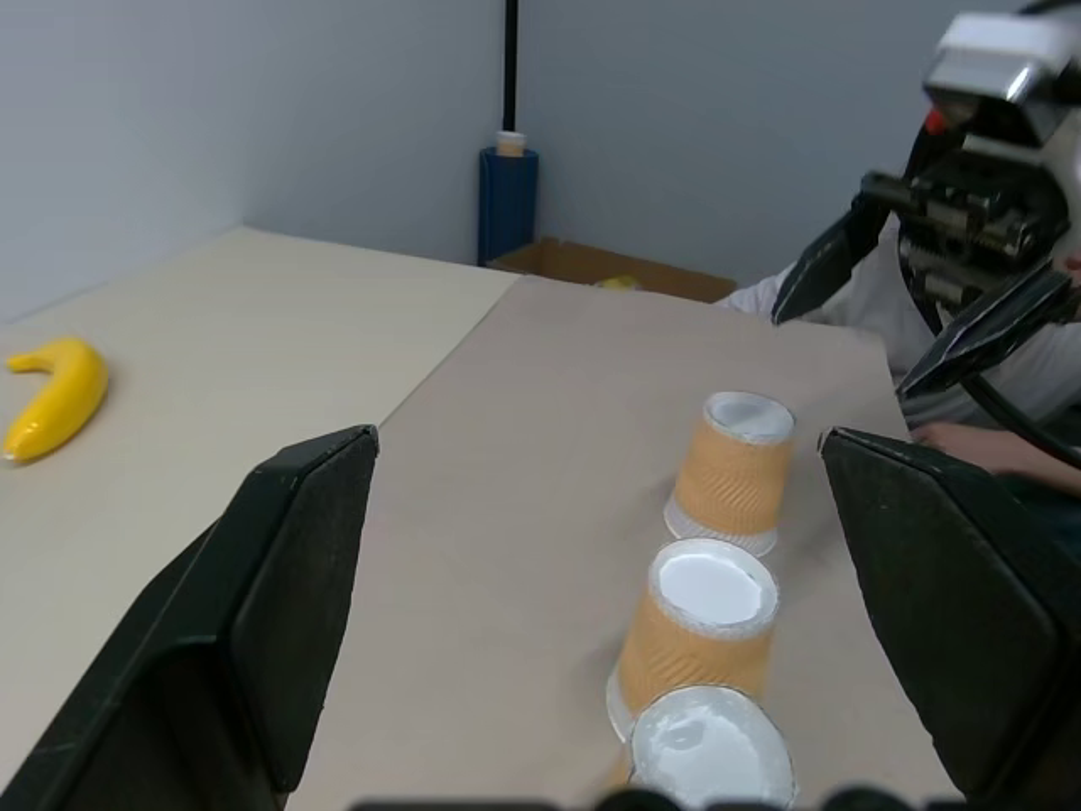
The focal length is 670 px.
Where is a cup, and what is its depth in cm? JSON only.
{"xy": [730, 485], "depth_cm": 37.7}
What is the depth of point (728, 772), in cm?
19.9
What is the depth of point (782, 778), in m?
0.197
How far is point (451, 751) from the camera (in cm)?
28.4
